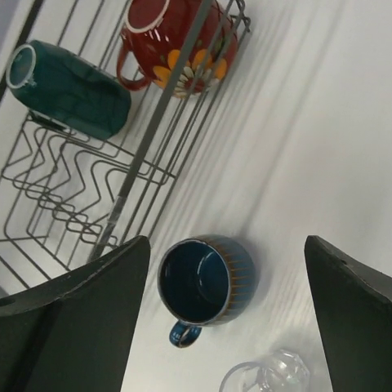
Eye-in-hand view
gripper advance to level with the small dark-blue handled cup at [206, 279] - 0.07 m
